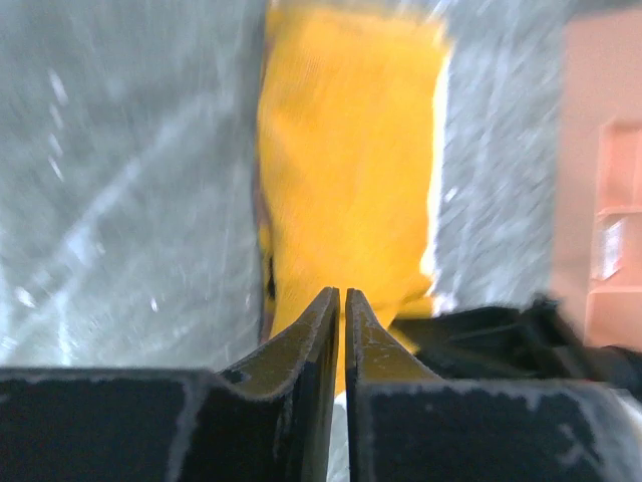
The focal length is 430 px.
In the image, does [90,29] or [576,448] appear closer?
[576,448]

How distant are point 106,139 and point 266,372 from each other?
0.15 metres

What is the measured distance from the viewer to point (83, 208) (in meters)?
0.18

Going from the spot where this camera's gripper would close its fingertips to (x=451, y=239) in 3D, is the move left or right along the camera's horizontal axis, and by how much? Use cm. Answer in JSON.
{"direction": "right", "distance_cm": 9.2}

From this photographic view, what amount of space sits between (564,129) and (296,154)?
11.34 inches

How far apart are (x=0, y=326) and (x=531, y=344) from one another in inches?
9.96

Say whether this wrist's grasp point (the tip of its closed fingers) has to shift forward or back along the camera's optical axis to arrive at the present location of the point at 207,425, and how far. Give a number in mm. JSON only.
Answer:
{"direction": "back", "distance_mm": 107}

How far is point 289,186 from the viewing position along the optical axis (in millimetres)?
208

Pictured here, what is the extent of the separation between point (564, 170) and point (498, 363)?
9.09 inches

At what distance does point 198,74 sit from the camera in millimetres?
198

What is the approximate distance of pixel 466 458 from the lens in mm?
29

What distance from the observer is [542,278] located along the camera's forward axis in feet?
1.36

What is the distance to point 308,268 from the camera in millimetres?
222

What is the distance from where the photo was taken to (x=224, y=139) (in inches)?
8.28

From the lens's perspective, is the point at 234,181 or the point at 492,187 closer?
the point at 234,181

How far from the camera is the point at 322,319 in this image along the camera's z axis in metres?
0.11

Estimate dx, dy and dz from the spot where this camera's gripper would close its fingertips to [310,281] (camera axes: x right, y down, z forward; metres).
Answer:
(-0.012, 0.002, 0.074)

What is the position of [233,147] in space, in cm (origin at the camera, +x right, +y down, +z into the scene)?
(-4.2, -4.5, 21.4)

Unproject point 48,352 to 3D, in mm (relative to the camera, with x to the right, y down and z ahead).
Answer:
(-113, 47, 190)

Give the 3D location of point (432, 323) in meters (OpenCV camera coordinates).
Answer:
(0.074, 0.054, 0.278)

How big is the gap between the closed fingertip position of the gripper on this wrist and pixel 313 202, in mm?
79

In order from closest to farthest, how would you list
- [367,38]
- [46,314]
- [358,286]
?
[46,314] < [367,38] < [358,286]

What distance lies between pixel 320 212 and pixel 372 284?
0.06 metres

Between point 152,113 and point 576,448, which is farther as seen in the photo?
point 152,113

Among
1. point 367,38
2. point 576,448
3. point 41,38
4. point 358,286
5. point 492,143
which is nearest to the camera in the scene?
point 576,448

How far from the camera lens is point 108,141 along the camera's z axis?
0.18 m
